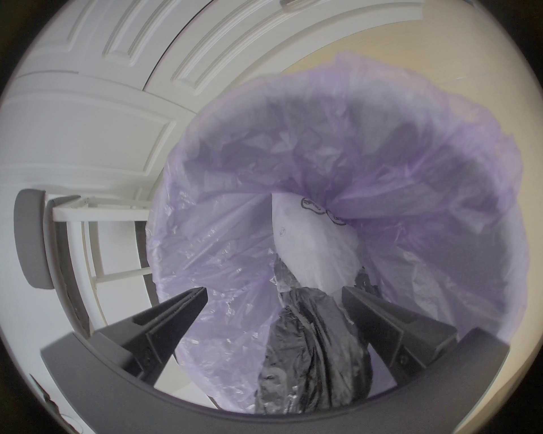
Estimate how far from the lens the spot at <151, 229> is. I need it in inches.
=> 3.9 inches
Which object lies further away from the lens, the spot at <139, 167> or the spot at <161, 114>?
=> The spot at <139, 167>
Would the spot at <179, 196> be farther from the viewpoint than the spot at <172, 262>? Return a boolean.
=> False
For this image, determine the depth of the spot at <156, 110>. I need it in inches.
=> 10.7 inches
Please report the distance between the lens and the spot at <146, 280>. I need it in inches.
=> 30.7 inches
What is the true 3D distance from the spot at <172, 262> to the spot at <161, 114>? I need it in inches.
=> 16.9 inches
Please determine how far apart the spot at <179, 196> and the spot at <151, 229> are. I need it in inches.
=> 1.6 inches
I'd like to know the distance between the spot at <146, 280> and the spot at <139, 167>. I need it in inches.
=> 32.0 inches
